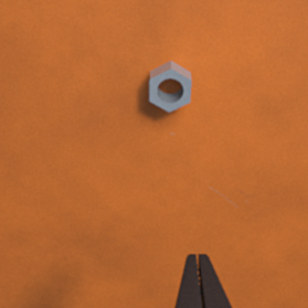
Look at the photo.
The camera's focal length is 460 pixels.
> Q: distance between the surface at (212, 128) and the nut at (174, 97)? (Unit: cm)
2.9 centimetres
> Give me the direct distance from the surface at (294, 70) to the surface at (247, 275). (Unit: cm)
13.9 centimetres
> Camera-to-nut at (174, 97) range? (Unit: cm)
22.2 centimetres
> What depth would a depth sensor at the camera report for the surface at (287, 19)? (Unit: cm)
20.6 centimetres
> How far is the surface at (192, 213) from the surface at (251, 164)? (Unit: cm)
4.6 centimetres
